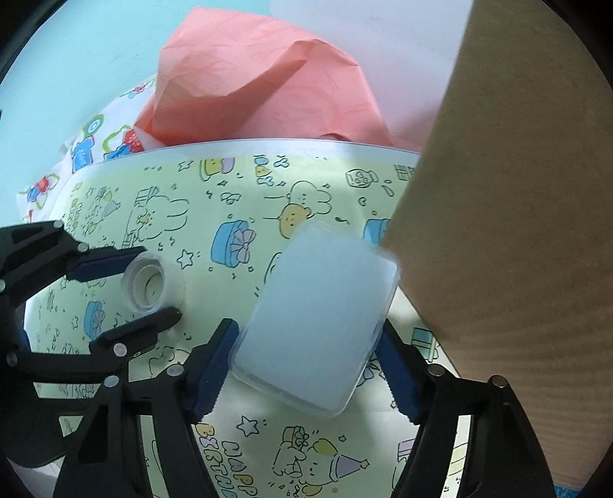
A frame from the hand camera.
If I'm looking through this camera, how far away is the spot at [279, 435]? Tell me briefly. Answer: 10.3 centimetres.
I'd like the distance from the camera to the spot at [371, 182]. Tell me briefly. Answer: Looks like 17.1 centimetres.
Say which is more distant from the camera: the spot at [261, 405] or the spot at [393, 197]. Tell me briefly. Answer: The spot at [393, 197] is the farther one.
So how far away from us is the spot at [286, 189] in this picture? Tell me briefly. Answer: It's roughly 16.5 centimetres from the lens.
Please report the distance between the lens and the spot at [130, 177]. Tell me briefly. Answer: 16.5 centimetres or so.
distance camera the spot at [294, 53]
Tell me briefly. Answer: I'd estimate 15.2 centimetres.
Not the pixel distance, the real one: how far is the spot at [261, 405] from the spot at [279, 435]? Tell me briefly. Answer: Approximately 2.2 centimetres.
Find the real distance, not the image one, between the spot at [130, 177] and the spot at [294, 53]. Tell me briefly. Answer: About 18.7 centimetres, straight-line.
